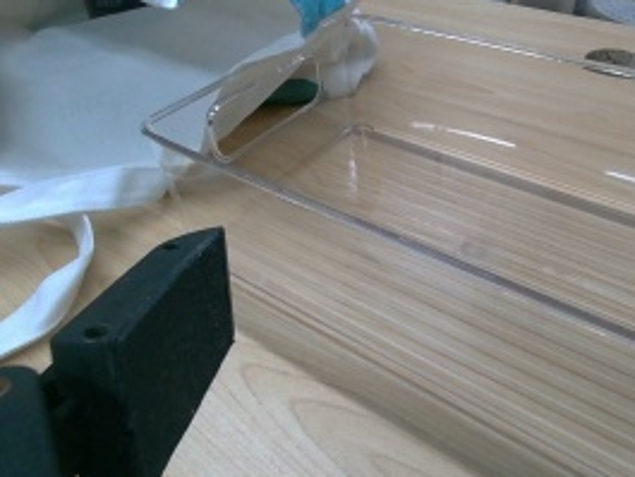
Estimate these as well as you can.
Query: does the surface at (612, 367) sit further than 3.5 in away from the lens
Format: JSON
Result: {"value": true}
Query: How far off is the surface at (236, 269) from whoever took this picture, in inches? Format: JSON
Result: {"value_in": 10.6}
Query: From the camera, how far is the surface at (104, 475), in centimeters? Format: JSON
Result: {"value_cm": 7.2}
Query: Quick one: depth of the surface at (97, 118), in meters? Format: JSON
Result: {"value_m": 0.373}
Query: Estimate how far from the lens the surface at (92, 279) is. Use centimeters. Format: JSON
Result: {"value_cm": 27.9}
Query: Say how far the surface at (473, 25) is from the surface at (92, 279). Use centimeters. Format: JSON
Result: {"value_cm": 39.7}
